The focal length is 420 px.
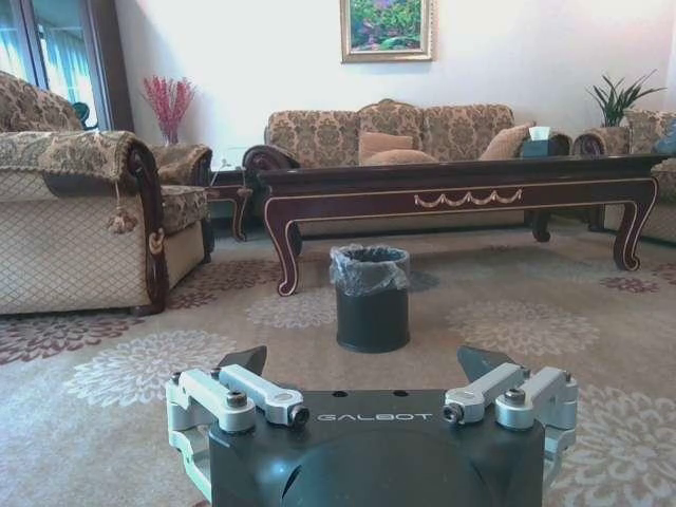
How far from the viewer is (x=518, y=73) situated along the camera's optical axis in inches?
145.99

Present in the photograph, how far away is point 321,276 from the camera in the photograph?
203.2 centimetres

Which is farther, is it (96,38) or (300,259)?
(96,38)

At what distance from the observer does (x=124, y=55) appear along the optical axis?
3451 mm

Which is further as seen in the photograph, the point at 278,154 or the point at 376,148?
the point at 376,148

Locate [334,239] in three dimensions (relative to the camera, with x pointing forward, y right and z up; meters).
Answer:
(2.954, -0.039, 0.140)

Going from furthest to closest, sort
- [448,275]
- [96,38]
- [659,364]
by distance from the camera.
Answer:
[96,38] → [448,275] → [659,364]

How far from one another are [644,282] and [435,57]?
2.722 m

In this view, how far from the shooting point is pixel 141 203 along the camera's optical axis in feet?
4.942

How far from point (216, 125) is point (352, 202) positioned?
243.4 cm

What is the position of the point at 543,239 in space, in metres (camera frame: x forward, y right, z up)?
(2.569, 1.260, 0.123)

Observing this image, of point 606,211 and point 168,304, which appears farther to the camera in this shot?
point 606,211

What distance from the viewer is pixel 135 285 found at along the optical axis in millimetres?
1515

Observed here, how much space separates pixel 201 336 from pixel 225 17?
311.5cm

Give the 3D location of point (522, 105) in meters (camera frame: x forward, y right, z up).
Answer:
(3.770, 1.661, 1.404)

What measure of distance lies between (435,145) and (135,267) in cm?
267.4

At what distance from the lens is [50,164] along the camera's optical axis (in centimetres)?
127.0

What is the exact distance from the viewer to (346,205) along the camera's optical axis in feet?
5.556

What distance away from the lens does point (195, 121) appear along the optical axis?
3.610m

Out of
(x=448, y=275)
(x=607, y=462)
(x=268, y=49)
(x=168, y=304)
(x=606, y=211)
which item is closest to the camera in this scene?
(x=607, y=462)

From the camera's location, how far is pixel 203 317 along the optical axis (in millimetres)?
1551

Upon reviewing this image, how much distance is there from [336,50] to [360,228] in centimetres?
170.8

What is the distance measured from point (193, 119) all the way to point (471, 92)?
247.0 cm
